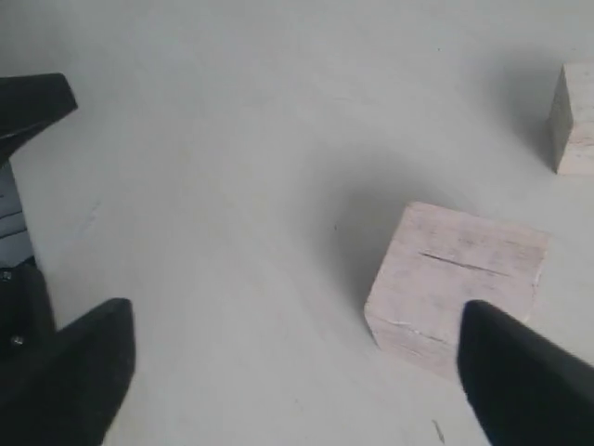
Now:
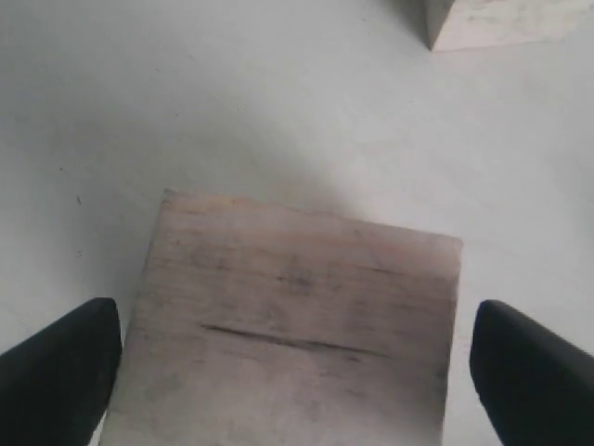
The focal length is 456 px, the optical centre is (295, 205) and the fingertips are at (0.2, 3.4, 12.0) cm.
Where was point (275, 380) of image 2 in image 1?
[452, 278]
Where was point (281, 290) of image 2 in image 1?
[459, 244]
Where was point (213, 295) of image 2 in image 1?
[426, 243]
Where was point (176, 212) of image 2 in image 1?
[413, 209]
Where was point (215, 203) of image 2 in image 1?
[431, 207]
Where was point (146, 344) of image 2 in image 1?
[394, 257]
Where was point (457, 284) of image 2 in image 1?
[545, 251]
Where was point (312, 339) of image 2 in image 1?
[472, 264]
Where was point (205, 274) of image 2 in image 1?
[424, 234]
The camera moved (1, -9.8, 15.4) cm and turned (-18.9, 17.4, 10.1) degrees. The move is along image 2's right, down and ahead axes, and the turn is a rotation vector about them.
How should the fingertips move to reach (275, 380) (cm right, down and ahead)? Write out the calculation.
In image 1: (452, 278)
Lens distortion: small
With the camera's turn undone = (452, 278) rotated by (18.9, -17.4, -10.1) degrees = (305, 110)
Shift in y = 110 - 380 = -270 px
Pixels from centre = 110 - 205 = -95 px
Depth = (focal length × move down - pixels from centre × move ahead) / shift = (456 × (-9.8) - (-95) × 15.4) / (-270) = (-4468.8 - (-1463)) / (-270) = -3005.8 / (-270) = 11.1 cm
Right of the camera = (x - centre x) × depth / focal length = (275 - 295) × 11.1 / 456 = -0.5 cm
Down from the camera = (y - centre y) × depth / focal length = (380 - 205) × 11.1 / 456 = 4.3 cm
Offset = (right, down, depth) - fingertips = (-0.5, 4.3, 11.1) - (0.2, 3.4, 12.0) = (-0.7, 0.9, -0.9) cm
Between the fingers? yes
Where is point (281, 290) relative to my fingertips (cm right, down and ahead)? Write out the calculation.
In image 1: (459, 244)
Lens distortion: small
With the camera's turn undone = (459, 244) rotated by (18.9, -17.4, -10.1) degrees = (307, 76)
Shift in y = 76 - 290 = -214 px
Pixels from centre = 76 - 205 = -129 px
Depth = (focal length × move down - pixels from centre × move ahead) / shift = (456 × (-9.8) - (-129) × 15.4) / (-214) = (-4468.8 - (-1986.6)) / (-214) = -2482.2 / (-214) = 11.6 cm
Right of the camera = (x - centre x) × depth / focal length = (281 - 295) × 11.6 / 456 = -0.4 cm
Down from the camera = (y - centre y) × depth / focal length = (290 - 205) × 11.6 / 456 = 2.2 cm
Offset = (right, down, depth) - fingertips = (-0.4, 2.2, 11.6) - (0.2, 3.4, 12.0) = (-0.6, -1.2, -0.4) cm
Between the fingers? maybe
